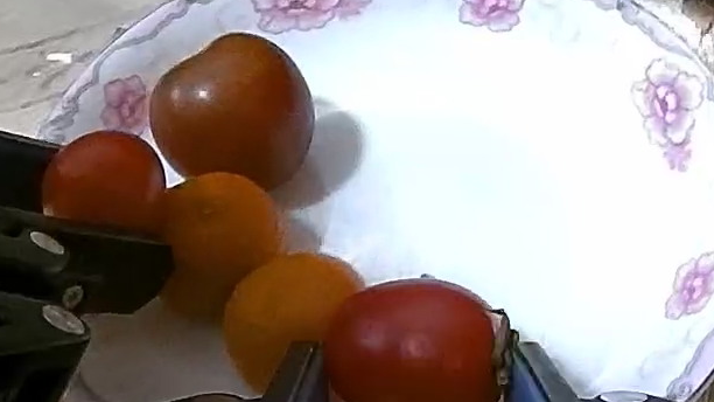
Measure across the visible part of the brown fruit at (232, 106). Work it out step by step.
True size: about 4.2 cm
Edges: (151, 94), (313, 119)
Size in the image = sqrt((313 - 151)^2 + (119 - 94)^2) = 164 px
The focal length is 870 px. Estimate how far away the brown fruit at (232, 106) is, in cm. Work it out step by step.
Distance from the camera = focal length * true size / size in the image = 870 * 4.2 / 164 = 22.3 cm
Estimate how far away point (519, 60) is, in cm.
25.1
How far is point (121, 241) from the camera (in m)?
0.16
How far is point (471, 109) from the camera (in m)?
0.24
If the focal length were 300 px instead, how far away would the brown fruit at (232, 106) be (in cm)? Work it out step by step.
Distance from the camera = focal length * true size / size in the image = 300 * 4.2 / 164 = 7.7 cm
